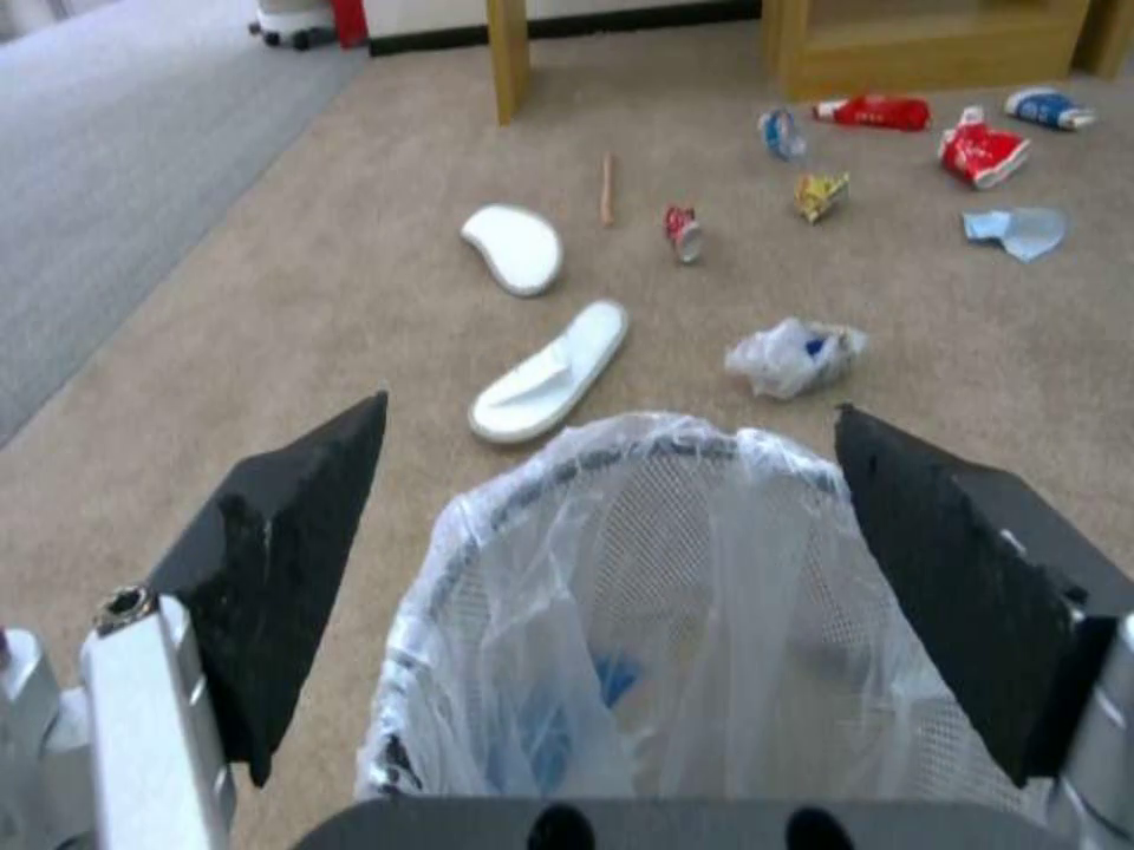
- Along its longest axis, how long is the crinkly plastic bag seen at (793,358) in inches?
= 5.4
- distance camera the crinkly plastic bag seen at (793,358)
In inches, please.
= 26.1
